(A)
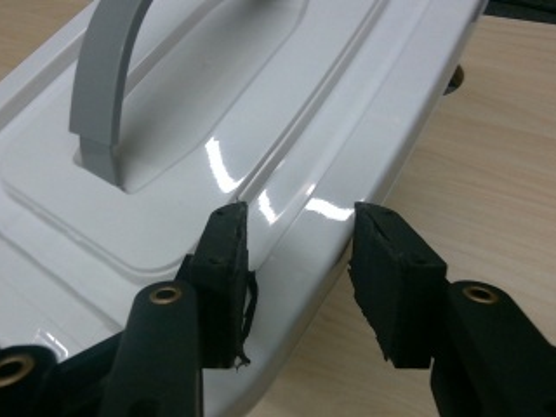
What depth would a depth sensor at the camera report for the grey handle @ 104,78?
That's 15.2 centimetres.

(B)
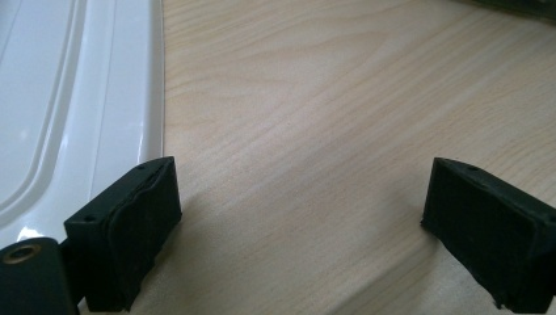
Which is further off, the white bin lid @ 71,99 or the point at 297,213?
The white bin lid @ 71,99 sits farther back.

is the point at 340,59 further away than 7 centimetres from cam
Yes.

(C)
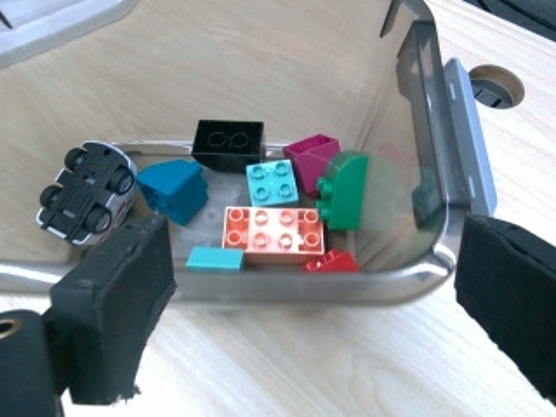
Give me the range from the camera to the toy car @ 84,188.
Depth: 23.6 centimetres.

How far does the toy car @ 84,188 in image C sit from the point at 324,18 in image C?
Roughly 26.7 centimetres.

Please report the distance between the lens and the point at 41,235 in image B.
10.1 centimetres, roughly.

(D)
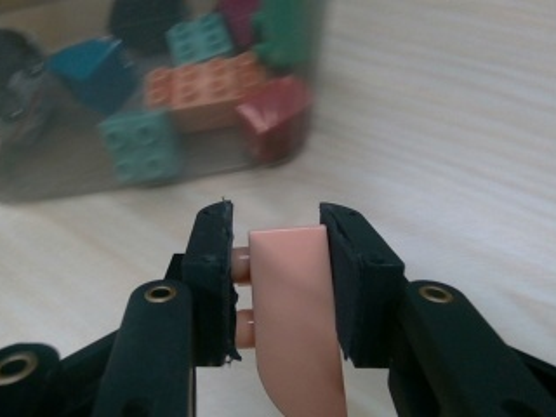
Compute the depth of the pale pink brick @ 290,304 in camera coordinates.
Its depth is about 8.8 centimetres.

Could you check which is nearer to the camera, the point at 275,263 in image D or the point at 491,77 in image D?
Going with the point at 275,263 in image D.

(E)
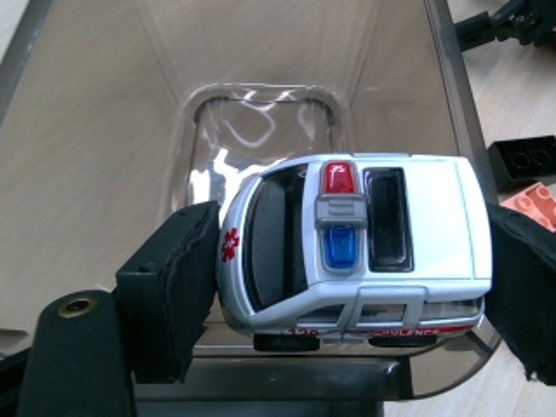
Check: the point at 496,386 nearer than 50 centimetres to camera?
Yes.

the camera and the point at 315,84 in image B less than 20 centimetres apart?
Yes.

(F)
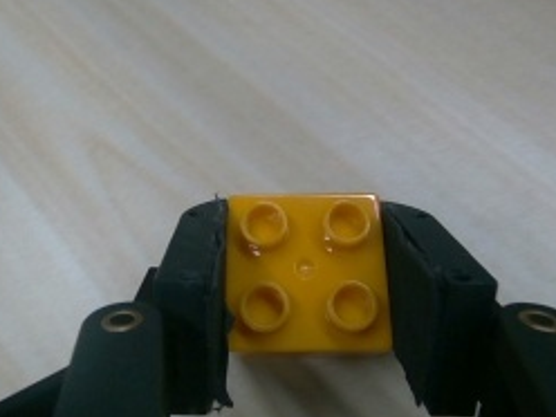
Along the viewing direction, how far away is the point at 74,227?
Maybe 12.6 centimetres.

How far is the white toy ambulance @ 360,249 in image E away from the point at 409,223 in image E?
Around 1.3 centimetres.

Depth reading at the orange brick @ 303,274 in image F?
It's about 9.2 centimetres away.

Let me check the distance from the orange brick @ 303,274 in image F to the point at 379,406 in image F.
Just about 4.0 centimetres.

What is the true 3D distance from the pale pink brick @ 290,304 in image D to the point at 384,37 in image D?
About 20.0 centimetres.

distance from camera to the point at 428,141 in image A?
About 27.6 centimetres.

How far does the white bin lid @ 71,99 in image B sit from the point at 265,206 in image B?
Roughly 10.0 centimetres in a straight line.

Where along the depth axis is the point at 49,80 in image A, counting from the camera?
The depth is 20.0 centimetres.

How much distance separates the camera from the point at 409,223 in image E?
Estimated at 7.7 centimetres.

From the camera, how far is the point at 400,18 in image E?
Estimated at 18.7 centimetres.

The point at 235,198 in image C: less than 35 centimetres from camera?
Yes.

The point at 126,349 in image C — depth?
Around 7.3 centimetres.

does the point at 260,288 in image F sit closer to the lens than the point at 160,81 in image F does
Yes.

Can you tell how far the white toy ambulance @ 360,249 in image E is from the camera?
7.4 centimetres.

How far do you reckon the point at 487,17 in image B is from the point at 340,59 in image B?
Straight line: 8.7 centimetres.

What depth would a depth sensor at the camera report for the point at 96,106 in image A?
Close to 15.9 centimetres.

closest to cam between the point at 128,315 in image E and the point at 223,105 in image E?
The point at 128,315 in image E is nearer.

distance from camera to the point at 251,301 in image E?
8.0 centimetres.

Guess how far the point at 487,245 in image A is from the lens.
Around 23.4 centimetres.

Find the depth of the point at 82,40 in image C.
Roughly 34.9 centimetres from the viewpoint.

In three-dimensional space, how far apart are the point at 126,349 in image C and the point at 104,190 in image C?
Estimated: 18.4 centimetres.

